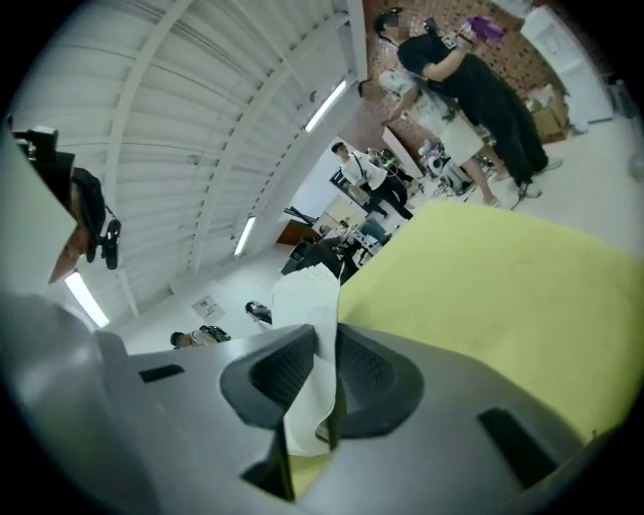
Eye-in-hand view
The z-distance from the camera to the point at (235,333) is 278.0 cm.
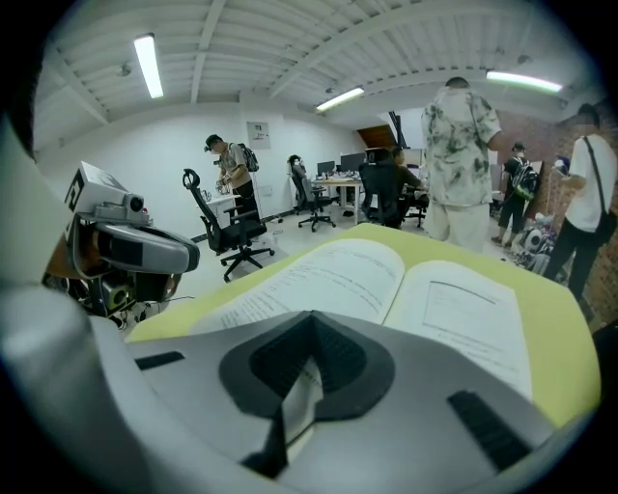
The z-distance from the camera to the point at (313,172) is 379.8 cm.
